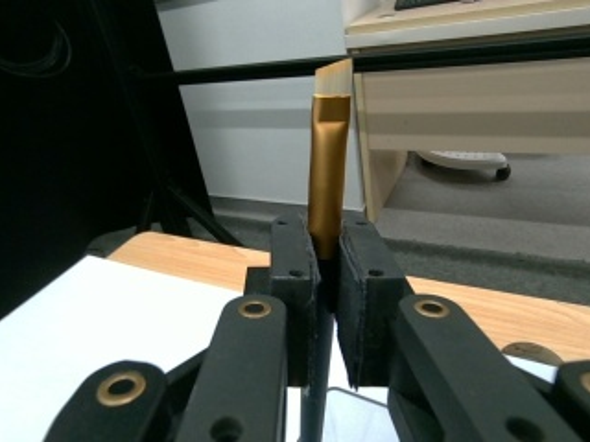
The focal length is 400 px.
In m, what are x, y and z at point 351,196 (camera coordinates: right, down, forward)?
(0.216, -0.097, 1.563)

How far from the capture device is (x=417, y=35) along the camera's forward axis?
1101 mm

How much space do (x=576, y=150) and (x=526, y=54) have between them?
1.775 ft

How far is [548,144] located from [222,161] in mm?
1190

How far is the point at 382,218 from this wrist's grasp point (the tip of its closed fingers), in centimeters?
155.9

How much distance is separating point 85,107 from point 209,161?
53.4 centimetres

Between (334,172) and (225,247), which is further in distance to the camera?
(225,247)

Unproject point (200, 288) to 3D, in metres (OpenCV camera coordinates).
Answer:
(-0.110, 0.078, 0.462)

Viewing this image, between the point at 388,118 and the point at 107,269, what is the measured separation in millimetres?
1082

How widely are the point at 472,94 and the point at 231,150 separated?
92.6 centimetres

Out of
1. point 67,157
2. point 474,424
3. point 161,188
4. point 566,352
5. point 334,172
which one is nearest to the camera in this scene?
point 474,424

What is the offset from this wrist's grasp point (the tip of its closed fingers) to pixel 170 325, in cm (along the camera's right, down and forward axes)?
(-13.7, 10.3, 30.6)

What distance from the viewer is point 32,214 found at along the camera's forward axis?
1287 mm

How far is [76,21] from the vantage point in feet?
4.303

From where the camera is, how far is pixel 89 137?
1.418m

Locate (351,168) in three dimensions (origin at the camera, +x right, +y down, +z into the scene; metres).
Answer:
(0.207, -0.195, 1.491)

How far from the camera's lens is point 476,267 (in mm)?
1301

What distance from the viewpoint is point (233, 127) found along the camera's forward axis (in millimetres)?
1609

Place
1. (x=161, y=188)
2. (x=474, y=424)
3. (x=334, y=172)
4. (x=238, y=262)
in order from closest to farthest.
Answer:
1. (x=474, y=424)
2. (x=334, y=172)
3. (x=238, y=262)
4. (x=161, y=188)

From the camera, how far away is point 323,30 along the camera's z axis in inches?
48.08

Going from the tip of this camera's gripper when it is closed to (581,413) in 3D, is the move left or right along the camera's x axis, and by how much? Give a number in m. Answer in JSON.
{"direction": "right", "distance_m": 0.032}

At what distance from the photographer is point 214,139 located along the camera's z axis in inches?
65.95

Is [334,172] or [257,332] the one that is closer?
[257,332]

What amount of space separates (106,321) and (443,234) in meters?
1.279

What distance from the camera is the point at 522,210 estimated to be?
1.514 m

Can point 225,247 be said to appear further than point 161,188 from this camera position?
No

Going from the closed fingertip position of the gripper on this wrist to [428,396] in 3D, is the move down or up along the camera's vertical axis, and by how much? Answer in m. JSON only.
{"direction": "down", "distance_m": 0.019}
